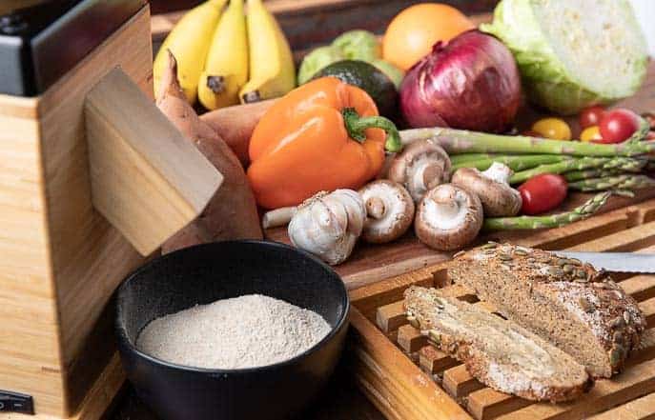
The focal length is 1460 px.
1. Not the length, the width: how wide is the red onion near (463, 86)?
The estimated width of the red onion near (463, 86) is 0.094 meters.
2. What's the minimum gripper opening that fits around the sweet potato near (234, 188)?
The sweet potato near (234, 188) is roughly 0.078 meters across.
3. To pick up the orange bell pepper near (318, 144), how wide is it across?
To fit around the orange bell pepper near (318, 144), the fingers should spread 0.078 meters.
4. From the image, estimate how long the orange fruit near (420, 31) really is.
At its longest, the orange fruit near (420, 31) measures roughly 0.075 meters.
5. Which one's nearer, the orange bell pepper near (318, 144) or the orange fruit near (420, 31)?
Checking the orange bell pepper near (318, 144) against the orange fruit near (420, 31), the one with less depth is the orange bell pepper.
